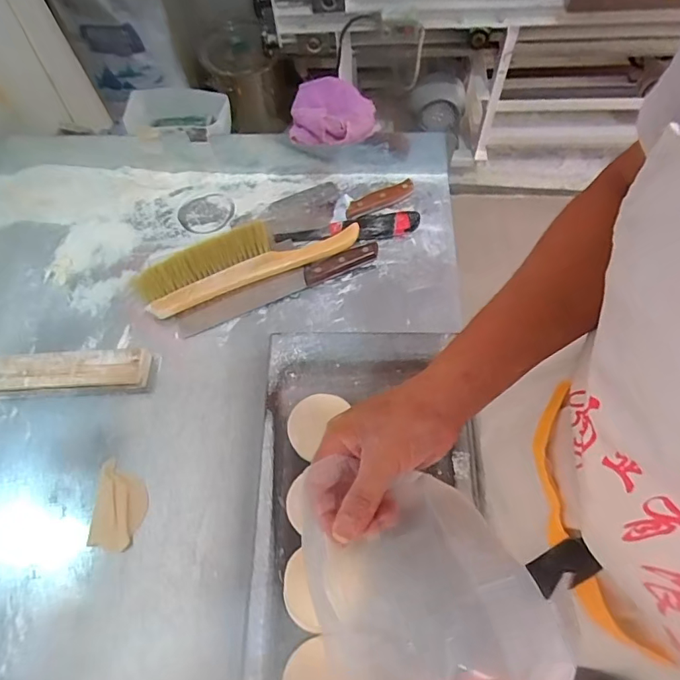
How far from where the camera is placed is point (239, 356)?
697 millimetres

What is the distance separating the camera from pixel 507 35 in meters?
1.486

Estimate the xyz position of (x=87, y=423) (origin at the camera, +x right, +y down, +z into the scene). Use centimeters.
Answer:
(-35.2, 11.7, 65.7)

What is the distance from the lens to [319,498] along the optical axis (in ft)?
1.180

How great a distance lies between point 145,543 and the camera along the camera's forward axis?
58.6 centimetres

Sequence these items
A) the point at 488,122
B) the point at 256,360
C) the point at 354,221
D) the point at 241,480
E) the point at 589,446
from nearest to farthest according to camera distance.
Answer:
the point at 589,446, the point at 241,480, the point at 256,360, the point at 354,221, the point at 488,122

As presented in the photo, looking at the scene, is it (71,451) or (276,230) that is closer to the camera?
(71,451)

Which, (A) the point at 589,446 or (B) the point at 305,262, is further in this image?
(B) the point at 305,262

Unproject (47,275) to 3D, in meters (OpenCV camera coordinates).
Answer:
(-0.478, -0.105, 0.770)

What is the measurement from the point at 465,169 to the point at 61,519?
190.1 centimetres

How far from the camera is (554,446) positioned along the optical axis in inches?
16.02

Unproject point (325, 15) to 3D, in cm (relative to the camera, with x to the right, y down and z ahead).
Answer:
(-4.3, -98.1, 142.4)

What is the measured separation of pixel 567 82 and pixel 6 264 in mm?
2131

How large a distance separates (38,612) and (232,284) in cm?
48.4

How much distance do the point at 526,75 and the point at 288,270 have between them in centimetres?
172.0

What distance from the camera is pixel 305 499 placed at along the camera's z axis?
359 millimetres

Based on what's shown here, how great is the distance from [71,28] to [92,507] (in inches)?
63.64

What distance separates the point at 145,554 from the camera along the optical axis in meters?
0.581

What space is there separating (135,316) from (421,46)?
1285 mm

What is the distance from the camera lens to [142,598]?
560 mm

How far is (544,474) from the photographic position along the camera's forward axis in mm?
410

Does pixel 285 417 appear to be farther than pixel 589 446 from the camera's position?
Yes

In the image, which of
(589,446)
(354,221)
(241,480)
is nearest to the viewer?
(589,446)
